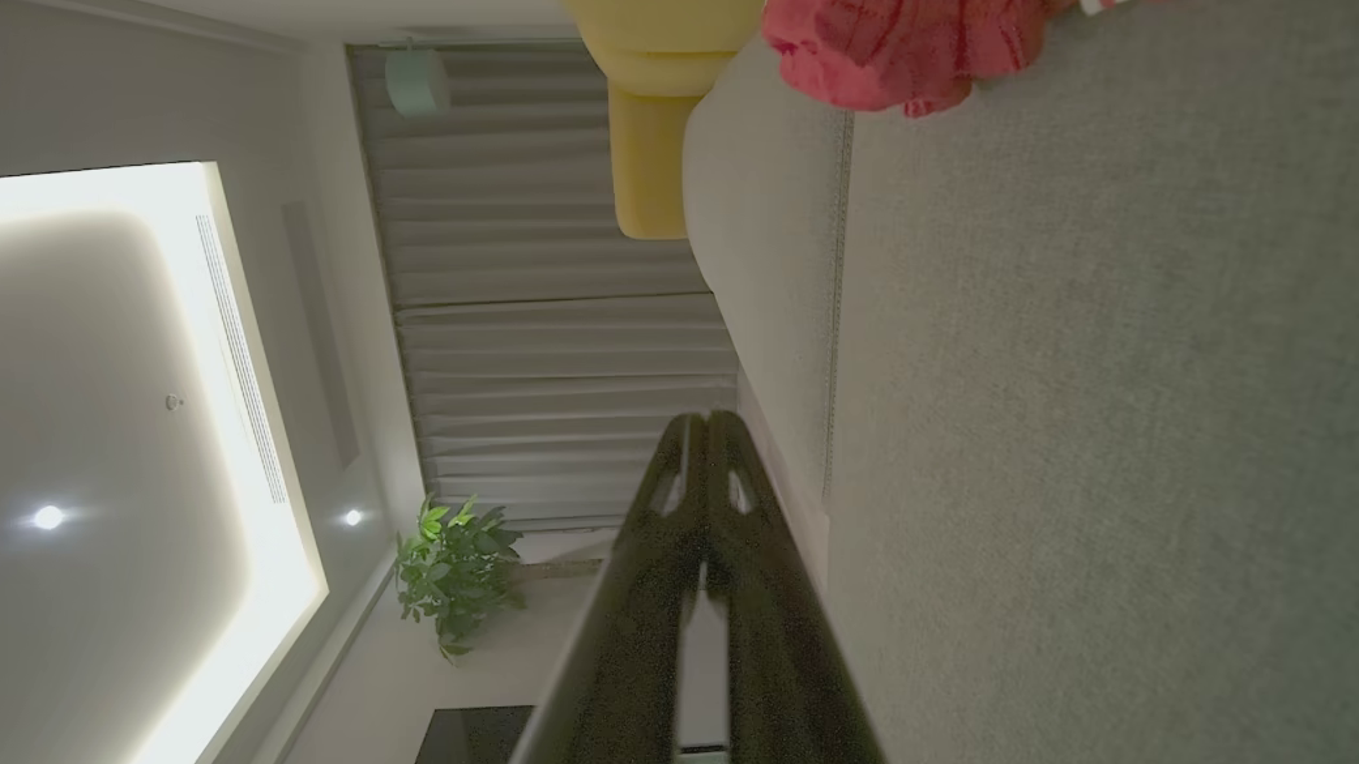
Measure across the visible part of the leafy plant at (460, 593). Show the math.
True span ~ 70.1 cm
Edge pixels: (456, 512), (464, 653)
Span in pixels = sqrt((464 - 456)**2 + (653 - 512)**2) = 141 px
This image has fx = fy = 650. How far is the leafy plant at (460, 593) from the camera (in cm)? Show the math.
Distance = focal length * true span / span in pixels = 650 * 70.1 / 141 = 323.2 cm
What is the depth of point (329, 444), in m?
3.337
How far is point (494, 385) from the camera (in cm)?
370.2
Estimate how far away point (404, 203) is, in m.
3.343
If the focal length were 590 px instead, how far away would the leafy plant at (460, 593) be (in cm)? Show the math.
Distance = focal length * true span / span in pixels = 590 * 70.1 / 141 = 293.3 cm
